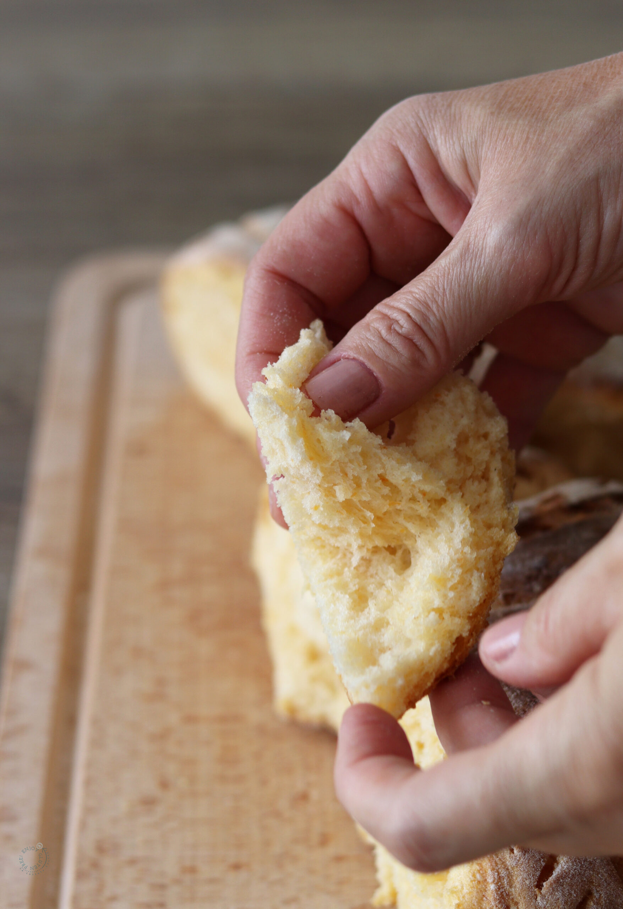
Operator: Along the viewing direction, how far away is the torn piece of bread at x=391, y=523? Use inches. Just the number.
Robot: 12.0
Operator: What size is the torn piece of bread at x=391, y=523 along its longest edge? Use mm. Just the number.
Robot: 84
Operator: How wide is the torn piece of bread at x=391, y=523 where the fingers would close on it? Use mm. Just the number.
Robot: 49
